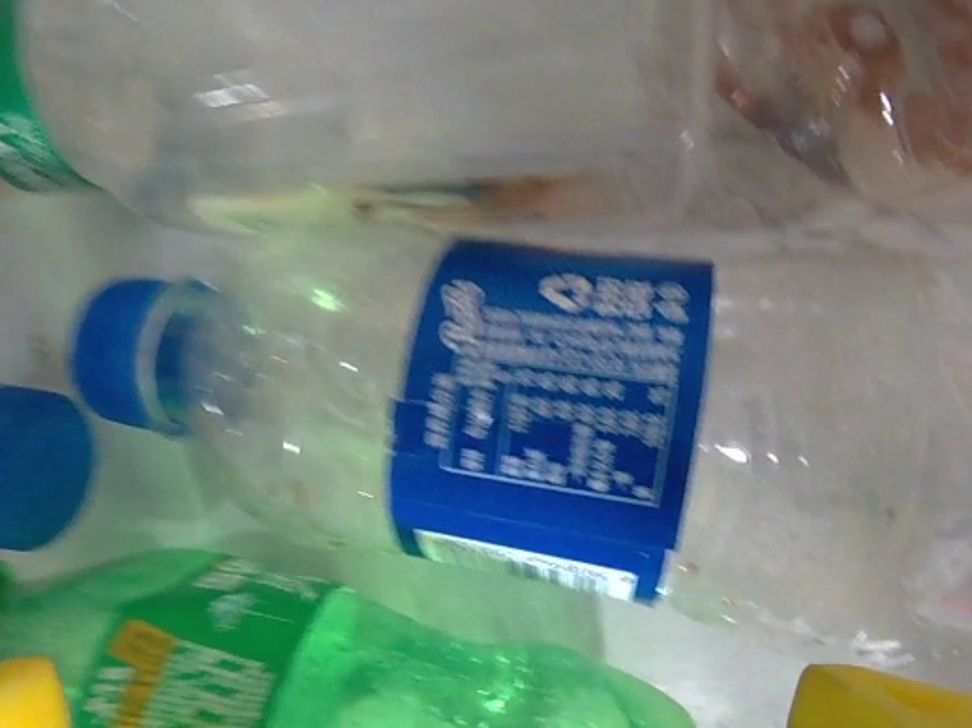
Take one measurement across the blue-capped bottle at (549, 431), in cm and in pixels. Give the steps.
Physical size ≈ 4.9 cm
Edges: (542, 577), (559, 251)
Size in the image = sqrt((559 - 542)^2 + (577 - 251)^2) = 326 px
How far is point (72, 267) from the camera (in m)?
0.175
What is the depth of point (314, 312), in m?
0.117
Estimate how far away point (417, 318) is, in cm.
10.8
